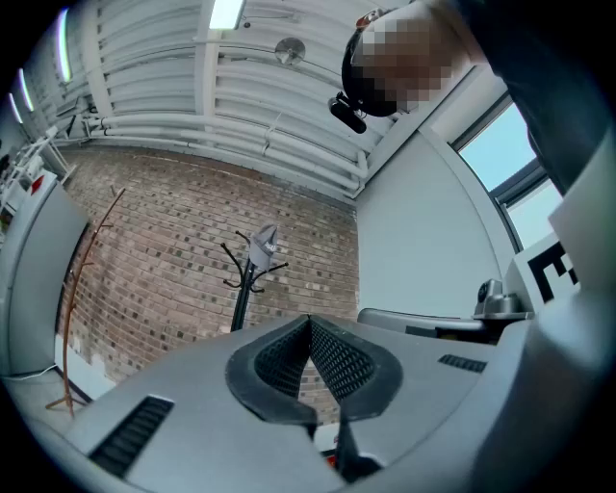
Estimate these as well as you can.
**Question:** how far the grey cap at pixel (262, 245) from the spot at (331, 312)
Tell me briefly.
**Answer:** That's roughly 2.7 feet.

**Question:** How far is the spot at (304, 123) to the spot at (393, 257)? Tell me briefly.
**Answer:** Around 5.1 feet.

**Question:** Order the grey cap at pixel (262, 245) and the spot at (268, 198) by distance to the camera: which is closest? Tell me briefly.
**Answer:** It's the grey cap at pixel (262, 245).

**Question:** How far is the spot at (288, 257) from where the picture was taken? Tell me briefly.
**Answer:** Roughly 3.8 feet from the viewpoint.

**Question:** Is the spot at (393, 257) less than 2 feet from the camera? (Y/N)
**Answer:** N

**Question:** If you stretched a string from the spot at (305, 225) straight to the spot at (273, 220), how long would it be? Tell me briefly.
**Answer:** It's about 1.0 feet.

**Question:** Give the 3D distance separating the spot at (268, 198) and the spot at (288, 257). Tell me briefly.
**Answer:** Just about 2.0 feet.

